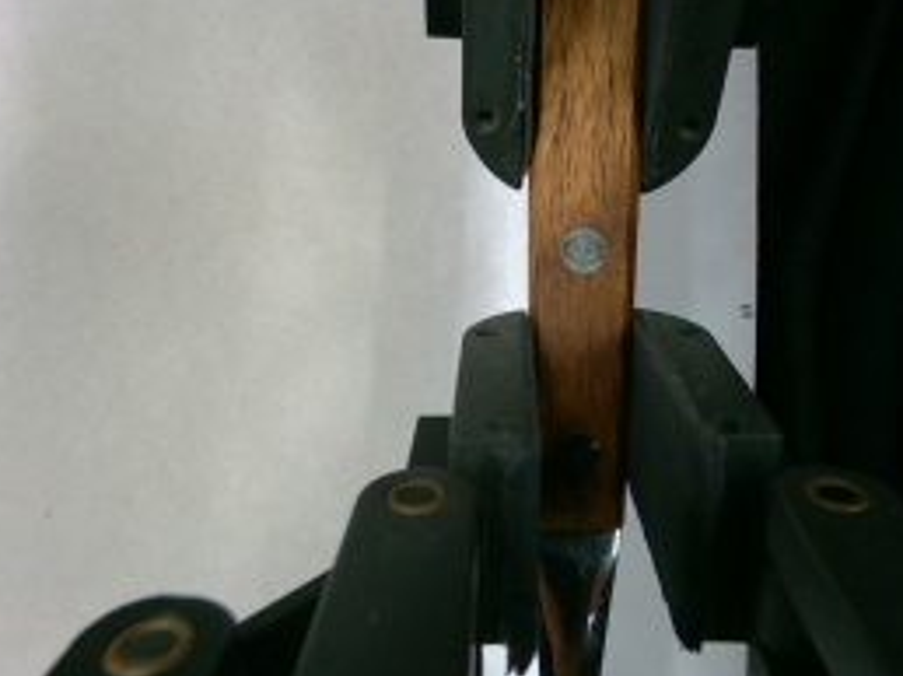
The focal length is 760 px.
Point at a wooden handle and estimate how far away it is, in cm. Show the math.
Position in the image: (586, 141)
Opposite edges: (529, 216), (634, 217)
Size in pixels = sqrt((634 - 529)**2 + (217 - 216)**2) = 105 px
True size ~ 1.2 cm
Depth = focal length * true size / size in pixels = 760 * 1.2 / 105 = 8.7 cm
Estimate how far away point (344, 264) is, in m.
0.160
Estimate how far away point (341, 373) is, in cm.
15.7
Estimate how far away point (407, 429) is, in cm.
15.5
